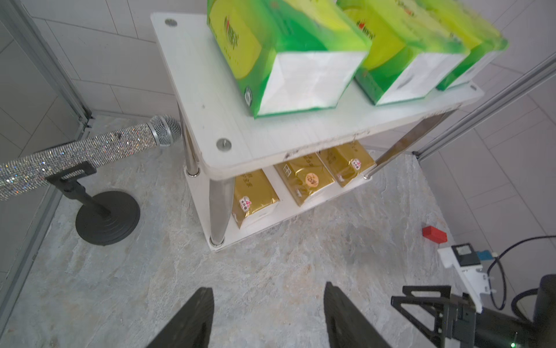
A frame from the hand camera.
The range from the camera to the glittery microphone at pixel (90, 150) is 26 cm.
The range from the camera to the spot at pixel (431, 262) is 58 cm.
The range from the camera to the spot at pixel (292, 186) is 46 cm.
